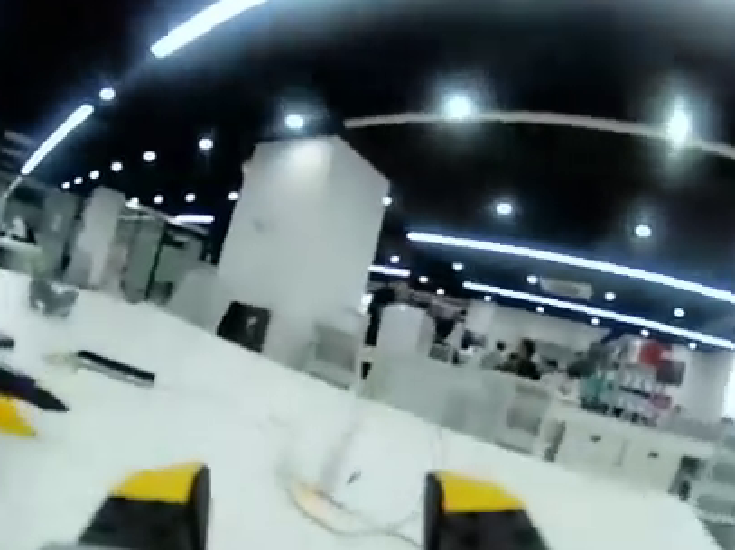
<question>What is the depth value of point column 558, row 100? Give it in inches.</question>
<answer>Around 86.3 inches.</answer>
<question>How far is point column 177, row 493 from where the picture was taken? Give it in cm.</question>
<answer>Around 7.3 centimeters.</answer>
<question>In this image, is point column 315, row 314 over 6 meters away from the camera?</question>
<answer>no</answer>
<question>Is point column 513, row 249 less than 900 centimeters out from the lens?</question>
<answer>yes</answer>
